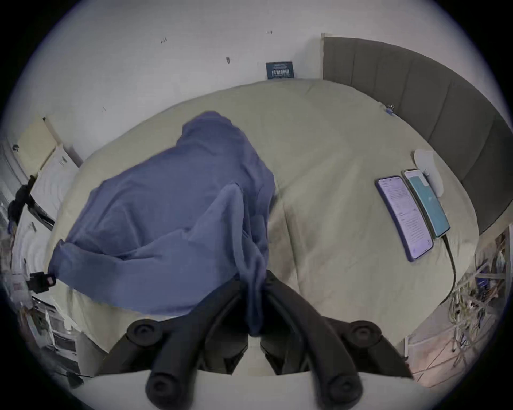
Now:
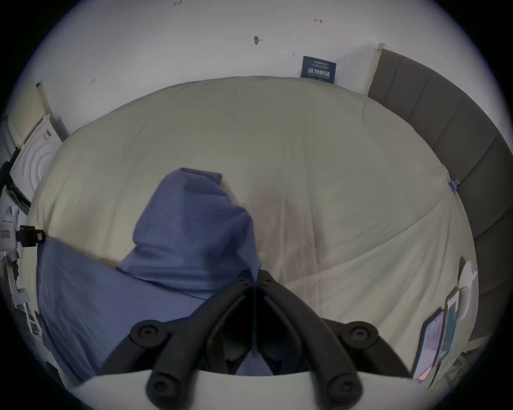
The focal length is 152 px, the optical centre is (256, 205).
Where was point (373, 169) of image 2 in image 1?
[303, 114]
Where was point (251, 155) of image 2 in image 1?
[233, 123]
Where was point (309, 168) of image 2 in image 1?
[262, 121]
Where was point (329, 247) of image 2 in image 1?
[272, 141]
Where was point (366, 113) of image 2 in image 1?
[310, 90]
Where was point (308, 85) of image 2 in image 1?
[270, 84]
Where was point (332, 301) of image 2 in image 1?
[277, 157]
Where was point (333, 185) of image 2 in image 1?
[275, 124]
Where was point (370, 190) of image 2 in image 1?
[298, 121]
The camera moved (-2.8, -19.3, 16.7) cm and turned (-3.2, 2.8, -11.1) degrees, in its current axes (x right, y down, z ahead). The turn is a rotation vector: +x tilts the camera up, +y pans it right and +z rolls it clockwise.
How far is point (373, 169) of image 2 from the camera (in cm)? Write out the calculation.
In image 1: (303, 114)
Lens distortion: too large to triangulate
Depth ≈ 19.8 cm
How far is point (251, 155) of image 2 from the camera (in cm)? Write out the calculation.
In image 1: (233, 123)
Lens distortion: too large to triangulate
Depth ≈ 20.7 cm
